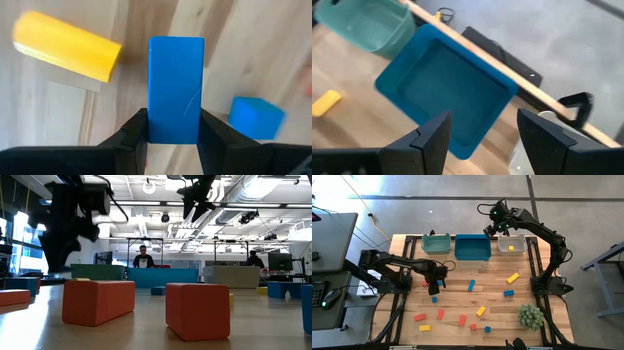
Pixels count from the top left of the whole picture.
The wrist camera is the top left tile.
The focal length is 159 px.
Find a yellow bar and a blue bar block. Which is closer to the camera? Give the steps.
Yellow bar: at (66, 46), depth ≈ 10.6 cm
Blue bar block: at (175, 82), depth ≈ 8.3 cm
Compare the depths: 8.3 < 10.6
Answer: blue bar block
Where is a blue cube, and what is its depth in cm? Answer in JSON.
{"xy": [256, 116], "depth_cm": 13.6}
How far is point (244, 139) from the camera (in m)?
0.065
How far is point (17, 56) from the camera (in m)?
0.128
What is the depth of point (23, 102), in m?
0.141
